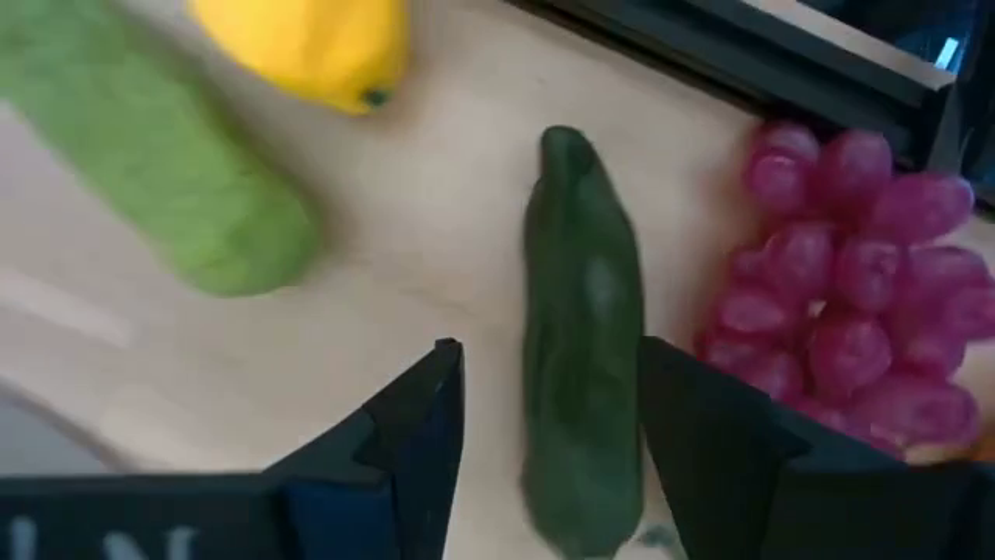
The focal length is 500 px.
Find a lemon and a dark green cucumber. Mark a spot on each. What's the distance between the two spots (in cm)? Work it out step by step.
Lemon: at (311, 47), depth: about 12.4 cm
Dark green cucumber: at (583, 397), depth: about 14.5 cm
Offset across the image: about 11.6 cm
Depth offset = 14.5 - 12.4 = 2.1 cm
Straight-line distance = sqrt(offset across the image^2 + depth offset^2) = sqrt(11.6^2 + 2.1^2) = 11.8 cm
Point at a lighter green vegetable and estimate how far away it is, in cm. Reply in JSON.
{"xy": [148, 148], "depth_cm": 13.0}
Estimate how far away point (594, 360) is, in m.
0.144
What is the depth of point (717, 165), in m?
0.164
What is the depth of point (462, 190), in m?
0.166
